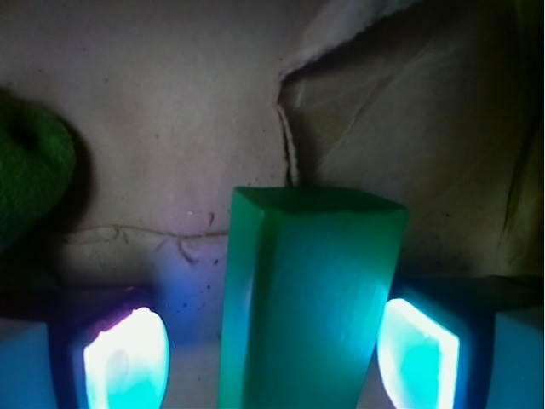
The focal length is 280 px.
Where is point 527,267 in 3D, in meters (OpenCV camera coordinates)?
(0.079, 0.017, 0.075)

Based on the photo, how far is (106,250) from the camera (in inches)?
2.51

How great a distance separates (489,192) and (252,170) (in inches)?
2.42

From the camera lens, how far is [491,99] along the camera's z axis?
2.53 inches

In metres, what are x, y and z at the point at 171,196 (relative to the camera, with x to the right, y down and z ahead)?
(-0.020, -0.003, 0.063)

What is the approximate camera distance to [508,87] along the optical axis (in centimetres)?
6.4

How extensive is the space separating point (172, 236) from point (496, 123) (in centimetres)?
8.4

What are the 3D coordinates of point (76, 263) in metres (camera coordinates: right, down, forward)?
(-0.043, 0.013, 0.064)

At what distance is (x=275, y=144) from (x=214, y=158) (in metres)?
0.014

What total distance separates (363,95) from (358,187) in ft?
0.070

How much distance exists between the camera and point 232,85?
0.061 meters

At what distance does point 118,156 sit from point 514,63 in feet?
0.327

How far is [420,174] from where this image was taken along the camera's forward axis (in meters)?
0.067

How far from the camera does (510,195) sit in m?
0.069

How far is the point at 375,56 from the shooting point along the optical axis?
0.062 m

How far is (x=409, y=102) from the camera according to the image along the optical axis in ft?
0.209

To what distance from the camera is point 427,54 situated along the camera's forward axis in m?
0.063
